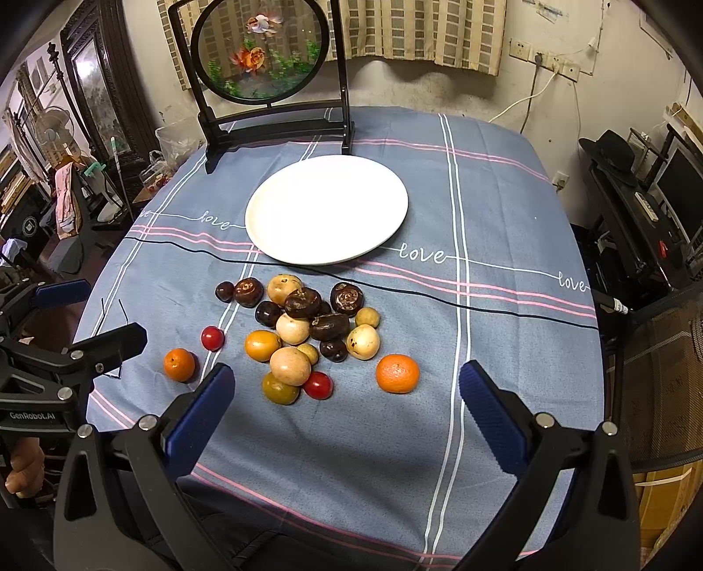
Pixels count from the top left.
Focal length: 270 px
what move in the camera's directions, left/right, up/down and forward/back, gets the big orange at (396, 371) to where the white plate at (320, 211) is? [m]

0.093 m to the left; 0.209 m up; 0.176 m forward.

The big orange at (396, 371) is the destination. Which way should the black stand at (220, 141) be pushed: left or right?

Right.

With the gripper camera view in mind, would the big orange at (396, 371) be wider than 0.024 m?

Yep.

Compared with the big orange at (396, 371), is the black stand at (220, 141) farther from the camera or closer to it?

Farther.

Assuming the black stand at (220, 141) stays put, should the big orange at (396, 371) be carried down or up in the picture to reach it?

Up.

